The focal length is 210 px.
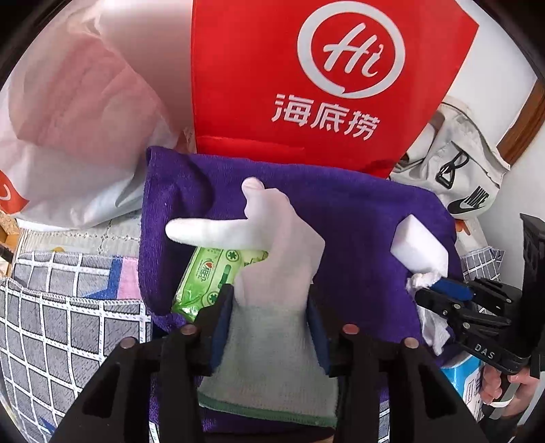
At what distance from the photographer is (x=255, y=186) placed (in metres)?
0.14

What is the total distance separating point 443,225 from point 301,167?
213 millimetres

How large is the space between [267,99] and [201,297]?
0.15m

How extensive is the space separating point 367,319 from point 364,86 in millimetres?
199

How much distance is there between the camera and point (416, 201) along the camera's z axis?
22.2cm

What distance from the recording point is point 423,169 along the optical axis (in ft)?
0.72

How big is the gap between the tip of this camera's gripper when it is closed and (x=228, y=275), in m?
0.03

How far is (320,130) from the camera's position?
163 mm

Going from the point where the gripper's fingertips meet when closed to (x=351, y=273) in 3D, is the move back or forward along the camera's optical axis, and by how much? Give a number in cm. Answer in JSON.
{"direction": "forward", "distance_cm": 5.4}

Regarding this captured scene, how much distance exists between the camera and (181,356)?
0.06m

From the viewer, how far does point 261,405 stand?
6.6cm

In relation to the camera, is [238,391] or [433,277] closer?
[238,391]

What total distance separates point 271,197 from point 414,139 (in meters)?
0.18

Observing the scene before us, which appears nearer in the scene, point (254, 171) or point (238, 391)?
point (238, 391)

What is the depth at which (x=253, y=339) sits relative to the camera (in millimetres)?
92

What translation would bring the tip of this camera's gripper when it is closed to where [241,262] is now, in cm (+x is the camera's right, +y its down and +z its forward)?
(-1.8, -1.8, 1.0)

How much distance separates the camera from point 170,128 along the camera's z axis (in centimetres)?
15.9

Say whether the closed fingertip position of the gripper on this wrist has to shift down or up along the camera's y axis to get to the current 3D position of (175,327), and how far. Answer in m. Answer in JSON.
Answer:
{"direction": "down", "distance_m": 0.021}

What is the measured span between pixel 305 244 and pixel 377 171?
0.15 meters

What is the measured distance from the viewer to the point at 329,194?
211 millimetres

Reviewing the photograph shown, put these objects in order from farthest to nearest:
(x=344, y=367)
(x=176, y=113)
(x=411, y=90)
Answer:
(x=176, y=113)
(x=411, y=90)
(x=344, y=367)

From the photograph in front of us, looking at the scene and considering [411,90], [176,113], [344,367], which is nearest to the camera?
[344,367]

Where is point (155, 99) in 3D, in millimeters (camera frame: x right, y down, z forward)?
(-95, -115, 129)

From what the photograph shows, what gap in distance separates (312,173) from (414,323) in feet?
0.63

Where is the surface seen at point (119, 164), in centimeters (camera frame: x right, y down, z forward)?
(-11.1, -5.4, 11.9)

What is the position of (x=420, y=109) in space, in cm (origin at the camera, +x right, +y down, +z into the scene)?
(14.3, -12.1, 13.1)

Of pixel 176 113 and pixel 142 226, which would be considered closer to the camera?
pixel 142 226
